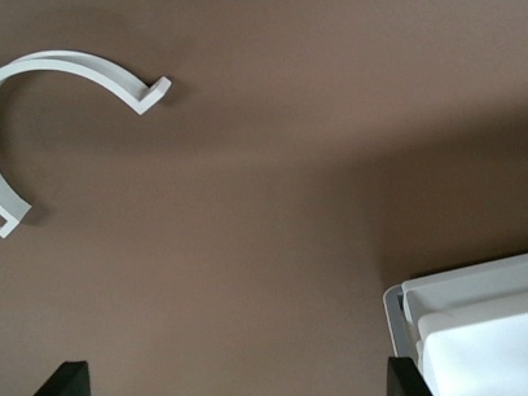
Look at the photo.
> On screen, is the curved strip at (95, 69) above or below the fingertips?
Above.
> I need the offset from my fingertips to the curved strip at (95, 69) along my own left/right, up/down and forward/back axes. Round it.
Left 5 in / up 5 in / forward 8 in.
